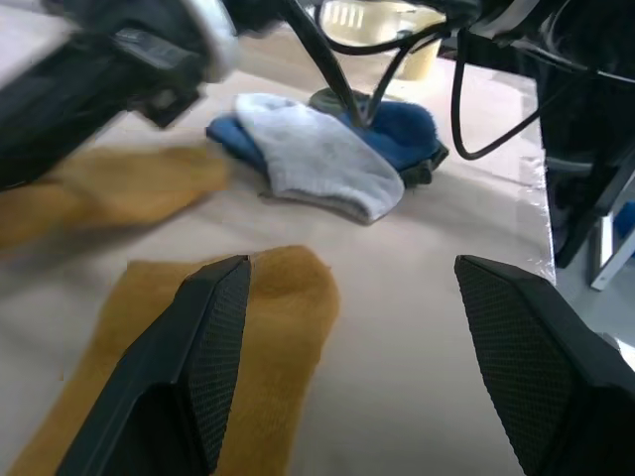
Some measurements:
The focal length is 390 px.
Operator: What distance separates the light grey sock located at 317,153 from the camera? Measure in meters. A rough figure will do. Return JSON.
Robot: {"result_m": 0.26}
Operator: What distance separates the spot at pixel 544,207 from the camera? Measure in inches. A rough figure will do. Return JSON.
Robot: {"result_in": 11}
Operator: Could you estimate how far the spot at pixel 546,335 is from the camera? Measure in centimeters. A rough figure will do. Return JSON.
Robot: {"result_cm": 7}
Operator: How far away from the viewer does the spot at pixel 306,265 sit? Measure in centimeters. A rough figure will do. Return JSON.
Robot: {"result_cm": 19}
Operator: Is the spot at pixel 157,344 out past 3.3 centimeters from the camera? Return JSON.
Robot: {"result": true}
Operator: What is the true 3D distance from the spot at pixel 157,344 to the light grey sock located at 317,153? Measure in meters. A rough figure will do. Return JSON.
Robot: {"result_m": 0.21}
